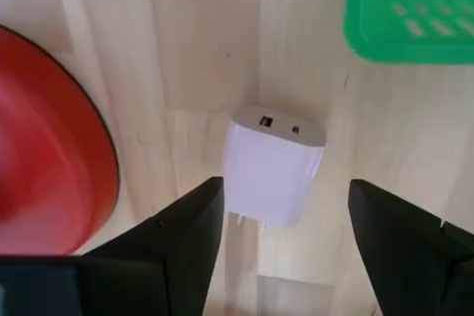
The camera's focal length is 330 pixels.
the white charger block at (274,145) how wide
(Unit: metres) 0.035
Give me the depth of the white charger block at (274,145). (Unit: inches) 4.7
